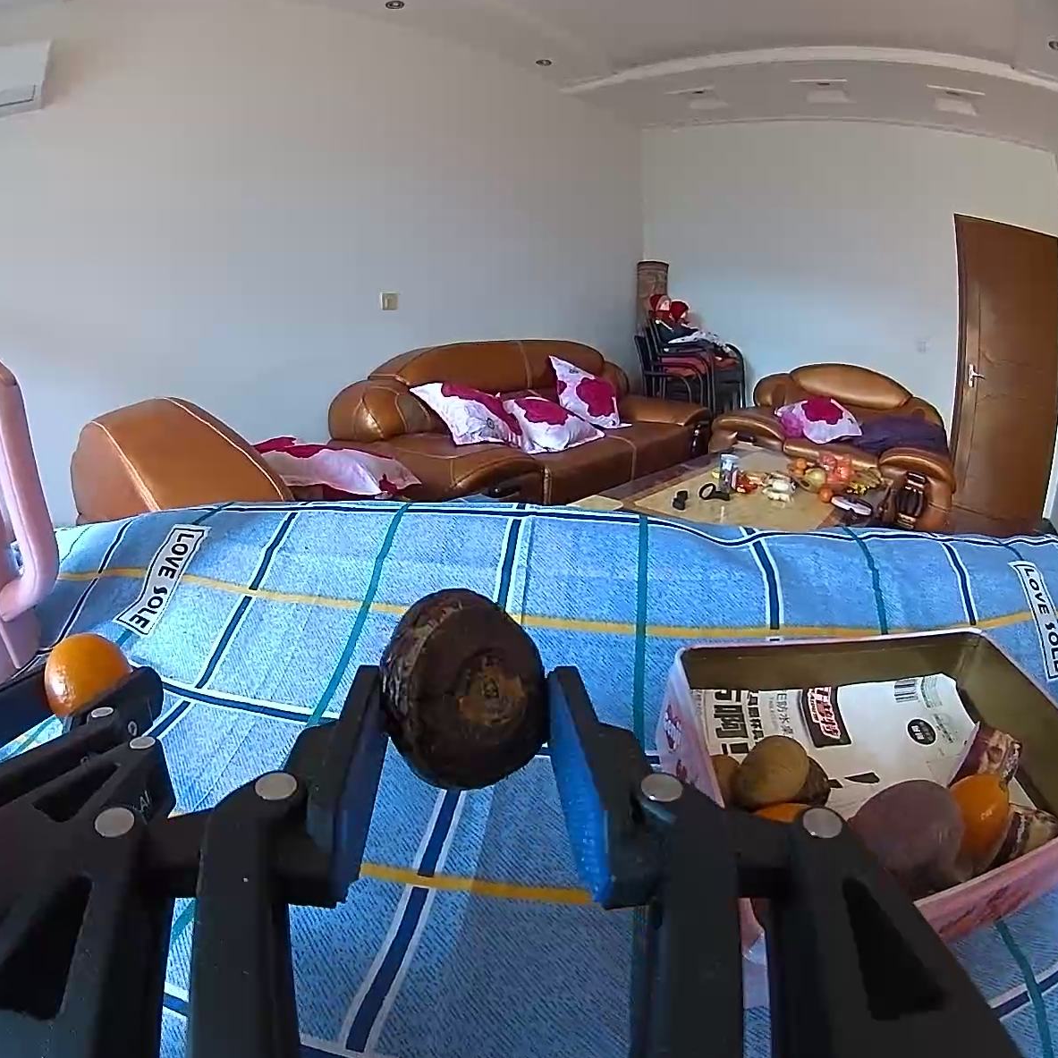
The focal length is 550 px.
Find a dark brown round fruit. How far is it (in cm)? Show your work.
Position in the image: (463, 699)
Endpoints: (387, 698), (545, 679)
Span in pixels = √((545 - 387)² + (698 - 679)²) = 159 px
Actual span ≈ 3.3 cm
Depth = focal length · actual span / span in pixels = 550 · 3.3 / 159 = 11.4 cm
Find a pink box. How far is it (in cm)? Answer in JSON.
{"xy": [895, 729], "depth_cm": 20.3}
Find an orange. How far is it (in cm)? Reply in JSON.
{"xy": [86, 684], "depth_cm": 14.5}
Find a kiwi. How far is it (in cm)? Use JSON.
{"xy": [770, 769], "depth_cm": 15.9}
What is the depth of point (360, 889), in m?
0.166
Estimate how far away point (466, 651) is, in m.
0.108
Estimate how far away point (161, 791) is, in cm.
10.3
